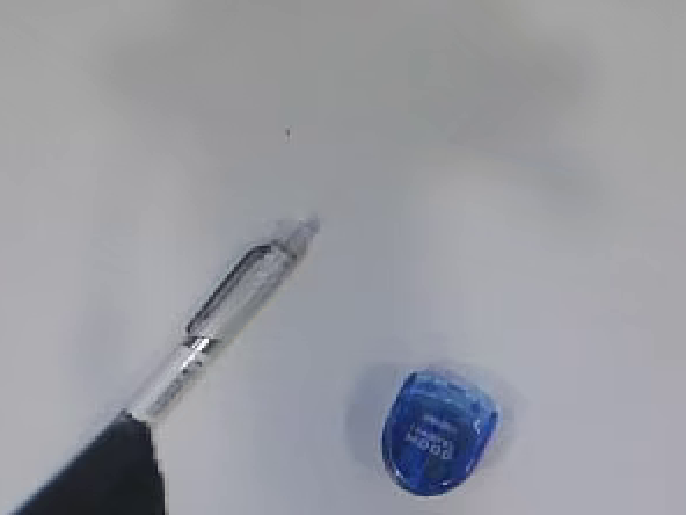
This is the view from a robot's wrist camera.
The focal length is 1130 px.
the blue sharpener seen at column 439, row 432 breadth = 1.5 inches.
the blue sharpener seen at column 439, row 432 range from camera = 15.7 inches.
